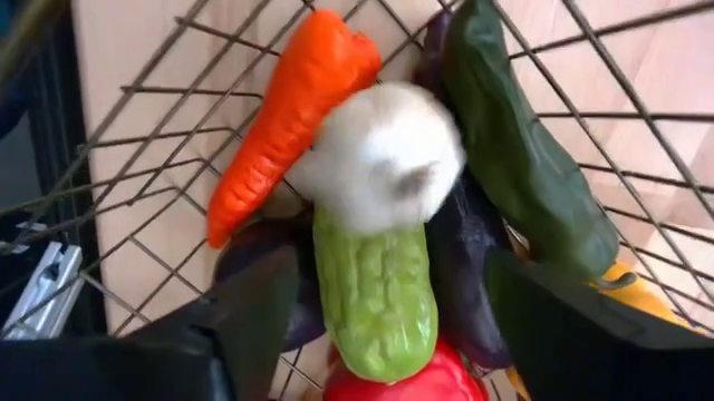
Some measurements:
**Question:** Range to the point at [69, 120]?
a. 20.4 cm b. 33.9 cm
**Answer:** a

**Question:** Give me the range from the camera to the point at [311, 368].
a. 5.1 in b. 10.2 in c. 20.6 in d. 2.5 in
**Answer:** b

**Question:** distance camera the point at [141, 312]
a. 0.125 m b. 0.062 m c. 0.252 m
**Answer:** c

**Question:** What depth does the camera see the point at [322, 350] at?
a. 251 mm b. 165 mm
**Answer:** a

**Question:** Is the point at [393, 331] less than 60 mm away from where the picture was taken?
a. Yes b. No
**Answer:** b

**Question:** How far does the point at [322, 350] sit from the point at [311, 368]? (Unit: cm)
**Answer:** 1.9 cm

